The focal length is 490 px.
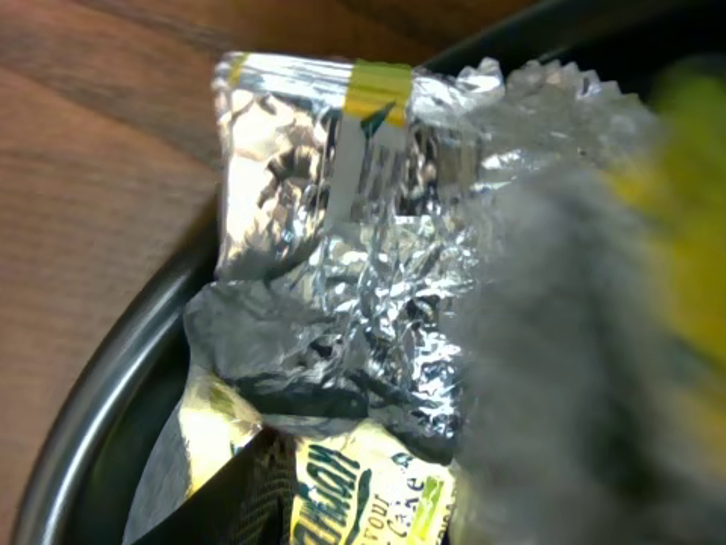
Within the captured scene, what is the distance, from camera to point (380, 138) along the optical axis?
7.0cm

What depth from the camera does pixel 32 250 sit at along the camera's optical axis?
0.338 ft

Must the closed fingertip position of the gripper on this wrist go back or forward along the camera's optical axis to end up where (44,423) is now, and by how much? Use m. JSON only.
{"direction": "forward", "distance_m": 0.023}

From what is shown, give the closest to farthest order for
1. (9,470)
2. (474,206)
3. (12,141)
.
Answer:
(474,206) < (12,141) < (9,470)

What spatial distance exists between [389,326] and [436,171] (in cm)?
2.4

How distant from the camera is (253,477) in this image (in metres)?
0.07

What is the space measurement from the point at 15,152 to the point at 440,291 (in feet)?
0.28

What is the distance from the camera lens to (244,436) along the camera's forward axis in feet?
0.30

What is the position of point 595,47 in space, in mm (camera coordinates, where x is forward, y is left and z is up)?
(78, -38, 37)

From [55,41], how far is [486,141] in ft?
0.26

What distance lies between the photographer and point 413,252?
0.07 metres

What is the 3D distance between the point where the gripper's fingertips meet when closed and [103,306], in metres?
0.07

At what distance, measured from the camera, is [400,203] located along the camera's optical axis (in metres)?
0.07

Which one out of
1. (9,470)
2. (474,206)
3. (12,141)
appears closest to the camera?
(474,206)

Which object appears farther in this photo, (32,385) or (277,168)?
(32,385)

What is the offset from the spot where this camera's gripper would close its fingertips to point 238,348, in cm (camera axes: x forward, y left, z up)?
(-1.7, 2.4, 2.2)

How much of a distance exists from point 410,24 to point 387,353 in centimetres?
5.7

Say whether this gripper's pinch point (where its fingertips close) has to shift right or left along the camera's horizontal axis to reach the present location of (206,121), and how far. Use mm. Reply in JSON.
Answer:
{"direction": "left", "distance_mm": 33}

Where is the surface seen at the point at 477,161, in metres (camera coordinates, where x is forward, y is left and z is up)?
(0.071, -0.017, 0.016)

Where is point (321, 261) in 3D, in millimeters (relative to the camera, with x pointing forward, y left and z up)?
(75, 6, 2)

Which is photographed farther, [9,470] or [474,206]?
[9,470]

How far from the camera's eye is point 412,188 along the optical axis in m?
0.07

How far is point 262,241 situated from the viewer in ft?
0.25

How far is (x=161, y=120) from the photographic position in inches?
3.68

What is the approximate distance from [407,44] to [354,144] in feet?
0.10

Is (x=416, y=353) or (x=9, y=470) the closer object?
(x=416, y=353)
